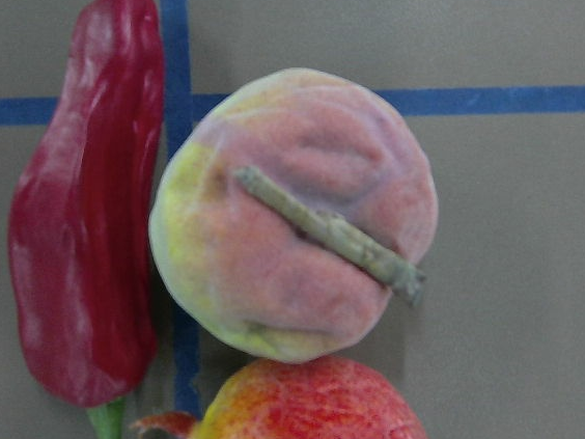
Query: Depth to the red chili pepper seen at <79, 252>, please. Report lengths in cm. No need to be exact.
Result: Roughly 14 centimeters from the viewpoint.
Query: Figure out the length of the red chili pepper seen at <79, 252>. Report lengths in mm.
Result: I'd put the red chili pepper seen at <79, 252> at 128 millimeters.
